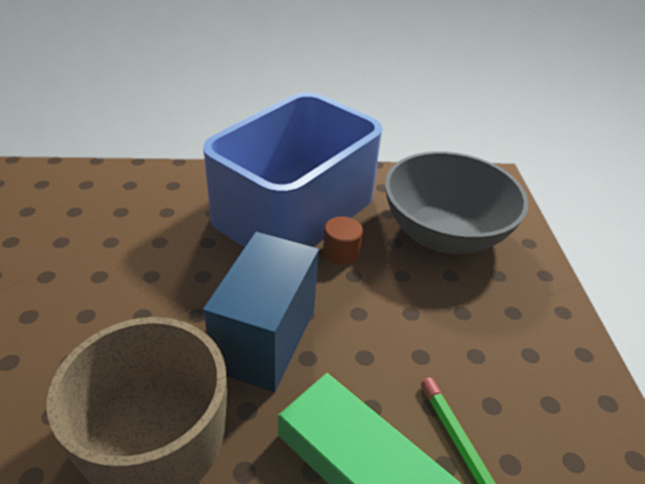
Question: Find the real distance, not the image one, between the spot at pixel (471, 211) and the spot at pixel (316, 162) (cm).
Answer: 13.6 cm

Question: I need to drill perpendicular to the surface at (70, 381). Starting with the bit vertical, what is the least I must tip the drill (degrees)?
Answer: 88 deg

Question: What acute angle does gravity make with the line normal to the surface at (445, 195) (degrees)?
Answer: 44 deg

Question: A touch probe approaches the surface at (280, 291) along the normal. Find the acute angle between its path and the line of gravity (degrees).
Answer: 0 deg

